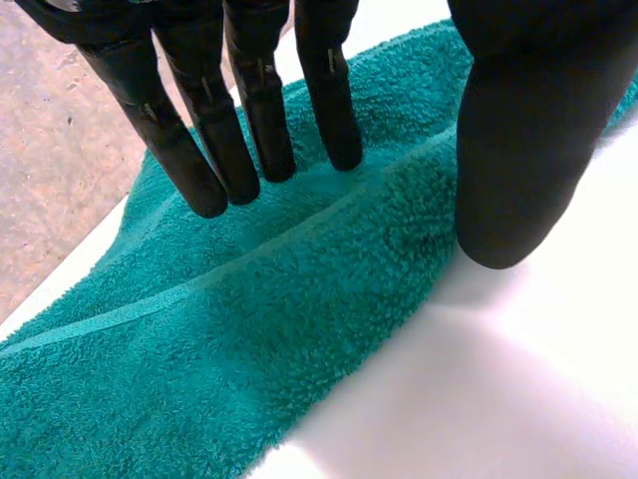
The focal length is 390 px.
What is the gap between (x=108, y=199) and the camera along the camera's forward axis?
482 mm

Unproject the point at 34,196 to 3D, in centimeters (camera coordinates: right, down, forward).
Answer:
(-32.2, -5.3, 43.6)

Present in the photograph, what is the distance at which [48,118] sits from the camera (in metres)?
0.431

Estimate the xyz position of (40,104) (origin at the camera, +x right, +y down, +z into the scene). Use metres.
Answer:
(-0.306, -0.152, 0.424)

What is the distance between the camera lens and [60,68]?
429 millimetres

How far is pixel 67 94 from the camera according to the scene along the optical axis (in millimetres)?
438

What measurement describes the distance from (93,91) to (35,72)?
55 millimetres

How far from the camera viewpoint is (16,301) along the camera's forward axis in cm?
44.4

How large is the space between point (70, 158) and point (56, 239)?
0.097m

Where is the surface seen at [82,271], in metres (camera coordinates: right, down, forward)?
(-0.254, 0.031, 0.415)

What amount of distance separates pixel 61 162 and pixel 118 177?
0.061 metres

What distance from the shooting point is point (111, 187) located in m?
0.482

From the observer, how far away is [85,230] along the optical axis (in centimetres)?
47.3

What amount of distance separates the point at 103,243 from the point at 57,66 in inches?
7.93

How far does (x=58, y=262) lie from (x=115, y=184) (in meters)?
0.114

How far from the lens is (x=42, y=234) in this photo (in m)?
0.448

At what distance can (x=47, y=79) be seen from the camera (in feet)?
1.390
